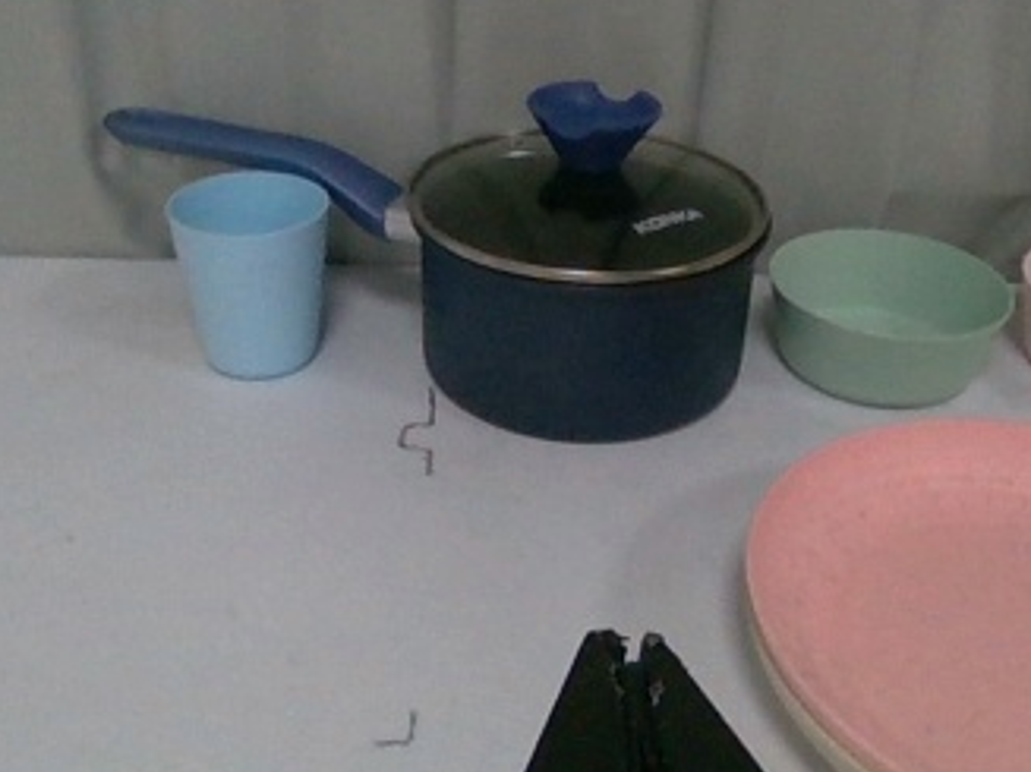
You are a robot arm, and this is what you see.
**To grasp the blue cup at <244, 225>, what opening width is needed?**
approximately 6.5cm

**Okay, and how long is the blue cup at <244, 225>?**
approximately 10.3cm

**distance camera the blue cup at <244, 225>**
approximately 63.2cm

